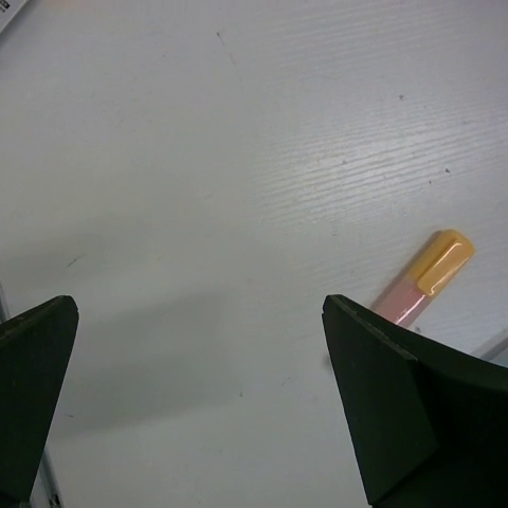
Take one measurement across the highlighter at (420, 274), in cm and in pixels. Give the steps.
Actual size ≈ 2.4 cm
Edges: (410, 265), (439, 292)
Size in pixels = √((439 − 410)² + (292 − 265)²) = 40 px
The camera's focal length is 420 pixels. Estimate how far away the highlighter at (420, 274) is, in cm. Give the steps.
Depth = focal length × actual size ÷ size in pixels = 420 × 2.4 ÷ 40 = 25.2 cm
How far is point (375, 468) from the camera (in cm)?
10.5
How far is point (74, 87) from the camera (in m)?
0.259
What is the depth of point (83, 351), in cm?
27.4
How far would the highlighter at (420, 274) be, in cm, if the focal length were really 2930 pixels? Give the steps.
Depth = focal length × actual size ÷ size in pixels = 2930 × 2.4 ÷ 40 = 175.8 cm
